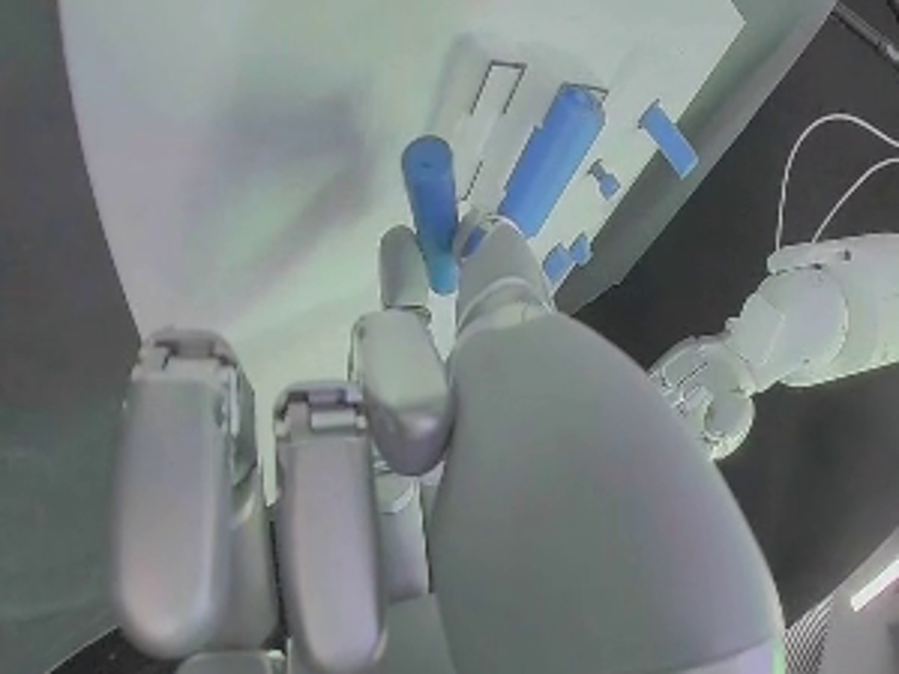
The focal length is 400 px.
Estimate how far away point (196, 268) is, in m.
0.107
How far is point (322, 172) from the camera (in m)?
0.119
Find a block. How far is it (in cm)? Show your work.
Pixel: (543, 160)
Opposite edges: (529, 142), (575, 170)
Span in pixels = sqrt((575 - 529)^2 + (170 - 142)^2) = 54 px
Real span ≈ 2.2 cm
Distance from the camera = focal length * real span / span in pixels = 400 * 2.2 / 54 = 16.3 cm
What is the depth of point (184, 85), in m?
0.069
